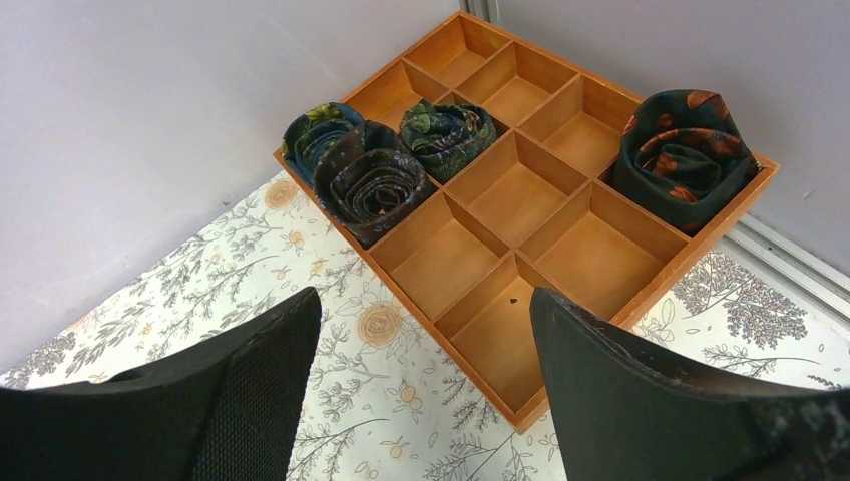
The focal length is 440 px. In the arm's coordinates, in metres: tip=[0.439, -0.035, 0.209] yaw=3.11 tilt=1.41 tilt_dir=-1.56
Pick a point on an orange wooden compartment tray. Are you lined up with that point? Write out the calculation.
Orange wooden compartment tray: at (521, 191)
Where the gripper would land if lowered straight down: (491, 393)
Error right in the picture: about 0.035 m
Error up in the picture: about 0.183 m
Picture right, in the arm's axes = (cos(yaw), sin(yaw)) = (cos(3.11), sin(3.11)) = (-1.000, 0.032)
Picture up, in the arm's axes = (-sin(yaw), cos(yaw)) = (-0.032, -1.000)
Move = error right * picture right + error up * picture up = 0.035 * (-1.000, 0.032) + 0.183 * (-0.032, -1.000) = (-0.041, -0.182) m
Target = tip + move = (0.439, -0.035) + (-0.041, -0.182) = (0.398, -0.217) m
Length of the move = sqrt((-0.041)^2 + (-0.182)^2) = 0.187 m
Lined up (within 0.02 m)? 0.187 >= 0.02, so no
